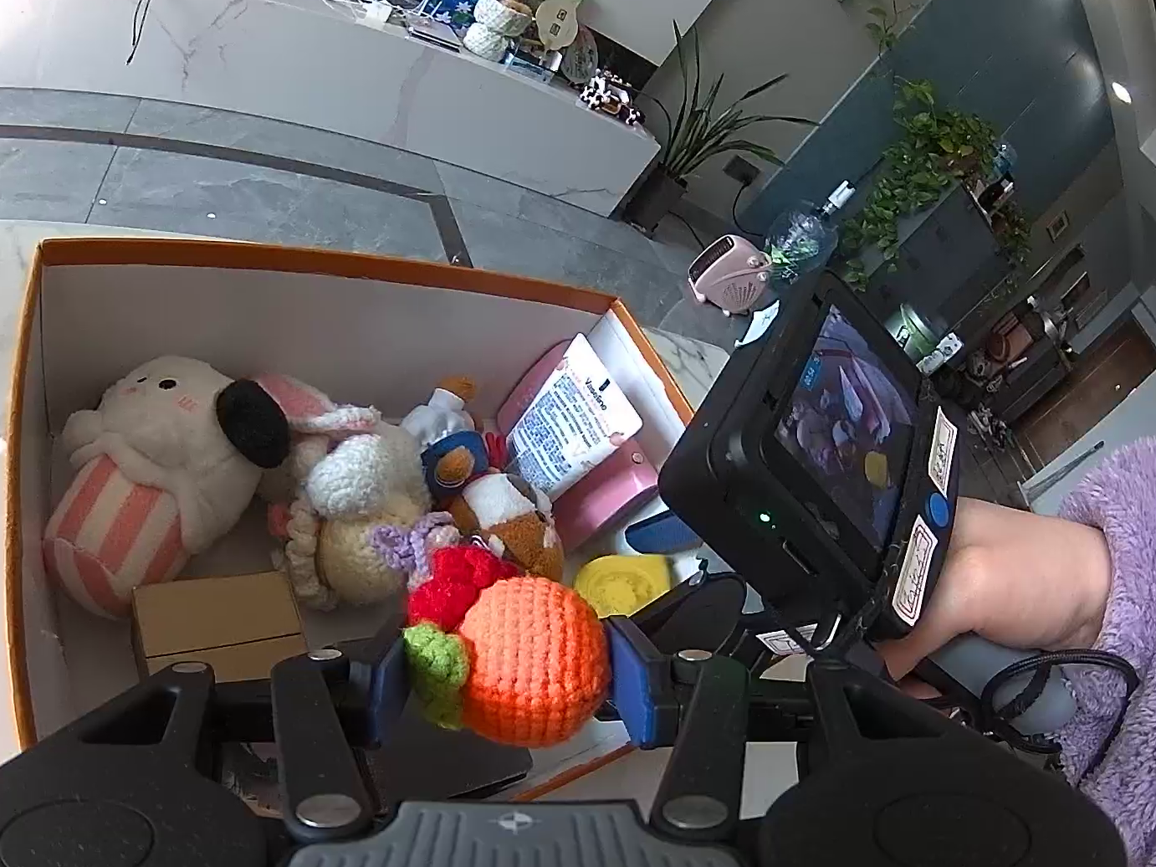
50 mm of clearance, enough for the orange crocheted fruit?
yes
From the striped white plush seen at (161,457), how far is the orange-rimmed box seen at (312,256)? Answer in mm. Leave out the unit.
93
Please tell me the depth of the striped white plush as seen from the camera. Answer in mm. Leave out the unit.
188
